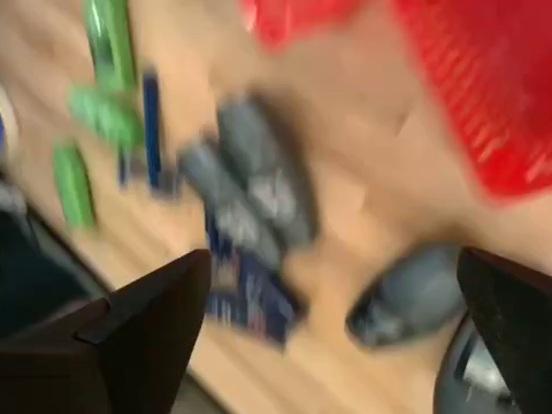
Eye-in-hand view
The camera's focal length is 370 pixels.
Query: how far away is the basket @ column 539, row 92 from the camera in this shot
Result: 159 mm
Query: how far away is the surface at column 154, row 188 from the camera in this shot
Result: 372 mm
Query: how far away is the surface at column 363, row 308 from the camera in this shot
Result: 234 mm
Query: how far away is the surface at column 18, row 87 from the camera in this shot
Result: 484 mm
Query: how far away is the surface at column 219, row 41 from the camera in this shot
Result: 276 mm
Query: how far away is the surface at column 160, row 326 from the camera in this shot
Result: 79 mm
